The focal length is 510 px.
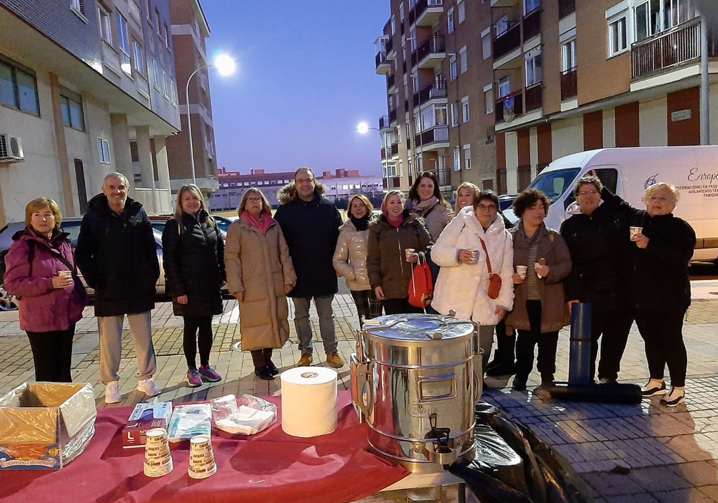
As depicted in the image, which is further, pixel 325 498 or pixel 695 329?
pixel 695 329

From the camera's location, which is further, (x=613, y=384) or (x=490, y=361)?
(x=490, y=361)

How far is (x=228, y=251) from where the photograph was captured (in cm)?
485

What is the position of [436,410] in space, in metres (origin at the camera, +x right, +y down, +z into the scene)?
(0.29, 0.59, 1.93)

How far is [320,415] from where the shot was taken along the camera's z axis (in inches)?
87.1

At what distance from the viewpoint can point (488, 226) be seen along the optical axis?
14.6ft

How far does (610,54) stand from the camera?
61.5ft

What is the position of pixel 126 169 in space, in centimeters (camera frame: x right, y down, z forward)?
(-1012, -358, 2227)

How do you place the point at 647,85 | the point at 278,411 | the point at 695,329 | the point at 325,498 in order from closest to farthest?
the point at 325,498 < the point at 278,411 < the point at 695,329 < the point at 647,85

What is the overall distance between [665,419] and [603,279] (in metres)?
1.18

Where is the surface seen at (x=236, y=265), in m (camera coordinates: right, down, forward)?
(-1.16, 0.13, 4.85)

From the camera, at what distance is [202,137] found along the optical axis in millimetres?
42617

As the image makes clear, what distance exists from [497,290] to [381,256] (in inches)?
46.2

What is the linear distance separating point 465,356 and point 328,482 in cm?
69

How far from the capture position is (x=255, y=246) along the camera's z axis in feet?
15.9

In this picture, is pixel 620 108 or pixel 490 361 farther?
pixel 620 108

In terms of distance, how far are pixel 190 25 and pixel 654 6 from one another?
35290 millimetres

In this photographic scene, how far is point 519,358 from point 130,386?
3844 millimetres

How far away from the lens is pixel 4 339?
715 centimetres

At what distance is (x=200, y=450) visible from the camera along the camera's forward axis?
190 cm

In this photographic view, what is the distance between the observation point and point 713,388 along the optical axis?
4719 mm

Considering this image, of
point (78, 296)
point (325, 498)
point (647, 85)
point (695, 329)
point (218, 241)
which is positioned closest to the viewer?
point (325, 498)

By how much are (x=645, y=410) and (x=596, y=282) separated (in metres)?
1.11
